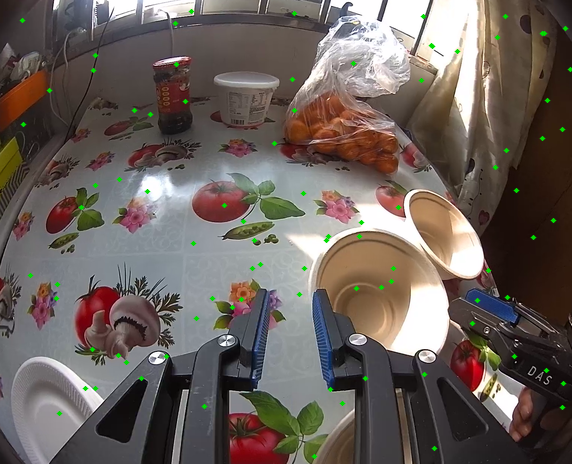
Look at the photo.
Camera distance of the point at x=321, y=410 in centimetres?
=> 14.1cm
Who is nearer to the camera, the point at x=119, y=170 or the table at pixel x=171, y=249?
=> The table at pixel x=171, y=249
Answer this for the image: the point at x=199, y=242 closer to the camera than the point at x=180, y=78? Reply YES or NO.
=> YES
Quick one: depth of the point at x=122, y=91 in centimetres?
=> 37.6cm
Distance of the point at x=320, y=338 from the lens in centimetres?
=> 8.5cm
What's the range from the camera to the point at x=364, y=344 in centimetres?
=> 7.4cm
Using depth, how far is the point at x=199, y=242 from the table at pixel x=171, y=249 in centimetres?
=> 3.1cm
